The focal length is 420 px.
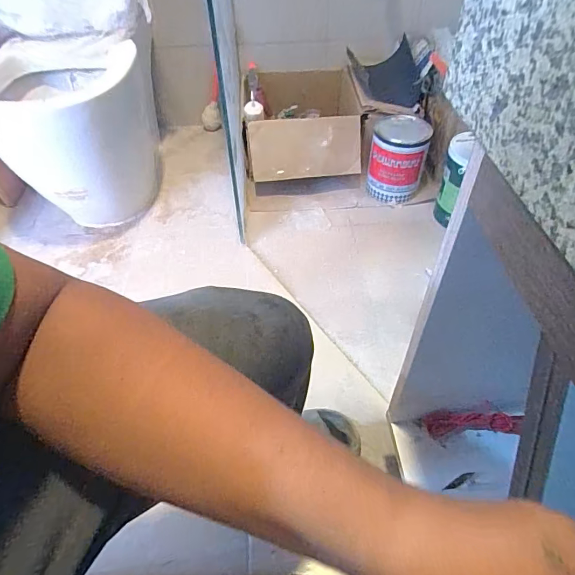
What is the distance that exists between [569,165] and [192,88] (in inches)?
63.05

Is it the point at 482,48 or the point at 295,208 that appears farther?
the point at 295,208

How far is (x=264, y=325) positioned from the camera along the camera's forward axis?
0.34m

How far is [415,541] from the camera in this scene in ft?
0.57

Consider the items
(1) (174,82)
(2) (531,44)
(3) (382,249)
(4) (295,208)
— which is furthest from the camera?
(1) (174,82)

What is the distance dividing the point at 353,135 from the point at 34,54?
2.954 ft

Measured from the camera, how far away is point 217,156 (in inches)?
57.14

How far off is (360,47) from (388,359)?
1384 mm

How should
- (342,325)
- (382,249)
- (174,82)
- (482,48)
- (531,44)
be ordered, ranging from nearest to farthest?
(531,44)
(482,48)
(342,325)
(382,249)
(174,82)

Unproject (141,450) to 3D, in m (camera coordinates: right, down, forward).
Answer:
(-0.076, 0.085, 0.223)

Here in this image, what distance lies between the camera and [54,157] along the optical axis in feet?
3.17

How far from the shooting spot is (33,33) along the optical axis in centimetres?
111.6

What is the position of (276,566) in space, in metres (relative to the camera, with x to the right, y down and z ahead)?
(-0.017, 0.437, 0.667)

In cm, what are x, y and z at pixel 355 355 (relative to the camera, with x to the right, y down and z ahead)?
(15.6, 15.4, 95.7)

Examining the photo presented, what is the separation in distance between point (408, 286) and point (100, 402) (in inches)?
37.21

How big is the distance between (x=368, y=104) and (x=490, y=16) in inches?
45.33

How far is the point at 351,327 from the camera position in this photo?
1.02 metres

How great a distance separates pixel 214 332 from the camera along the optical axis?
325 millimetres

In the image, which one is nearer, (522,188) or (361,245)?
(522,188)

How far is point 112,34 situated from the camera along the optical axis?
3.662 feet

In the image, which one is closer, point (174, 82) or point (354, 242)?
point (354, 242)

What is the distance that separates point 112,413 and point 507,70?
0.27 m

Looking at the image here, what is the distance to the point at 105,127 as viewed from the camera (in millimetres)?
974
